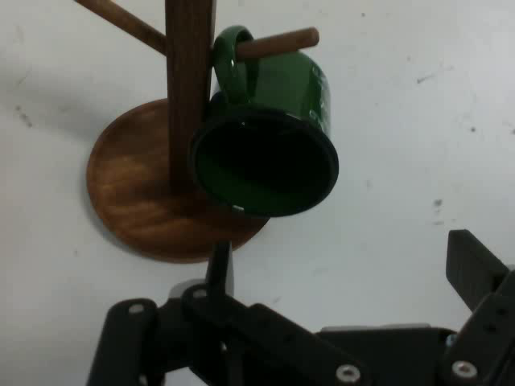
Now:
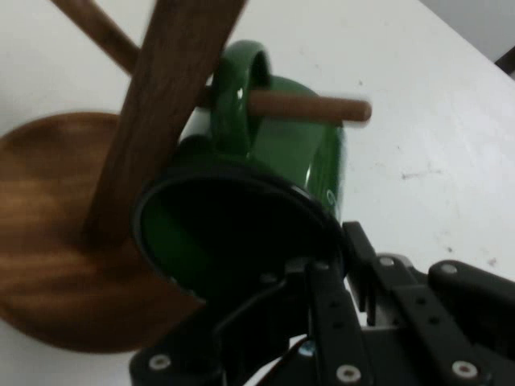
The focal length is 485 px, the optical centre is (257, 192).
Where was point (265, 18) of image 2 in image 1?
out of view
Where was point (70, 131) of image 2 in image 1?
[145, 116]
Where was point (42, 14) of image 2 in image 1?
[103, 43]
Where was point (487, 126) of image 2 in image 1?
[494, 16]
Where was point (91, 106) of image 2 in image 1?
[154, 97]
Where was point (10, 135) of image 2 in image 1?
[108, 130]
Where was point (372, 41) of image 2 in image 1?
out of view
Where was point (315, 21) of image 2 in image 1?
out of view
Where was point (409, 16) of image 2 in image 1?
out of view
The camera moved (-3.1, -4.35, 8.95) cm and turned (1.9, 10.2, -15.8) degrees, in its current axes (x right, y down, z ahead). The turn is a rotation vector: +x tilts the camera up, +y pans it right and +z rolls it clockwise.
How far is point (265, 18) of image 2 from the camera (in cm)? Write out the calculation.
Same point in image 1: out of view, so can't triangulate
Depth by eye ≈ 41.7 cm
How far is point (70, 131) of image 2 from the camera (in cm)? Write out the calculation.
Same point in image 1: (145, 116)
Lens distortion: small
With the camera's turn undone = (145, 116) rotated by (-1.9, -10.2, 15.8) degrees = (76, 87)
Shift in y = 87 - 131 = -44 px
Pixels from centre = 87 - 192 = -105 px
Depth = (focal length × move down - pixels from centre × move ahead) / shift = (485 × (-4.35) - (-105) × 8.95) / (-44) = (-2109.75 - (-939.75)) / (-44) = -1170 / (-44) = 26.6 cm
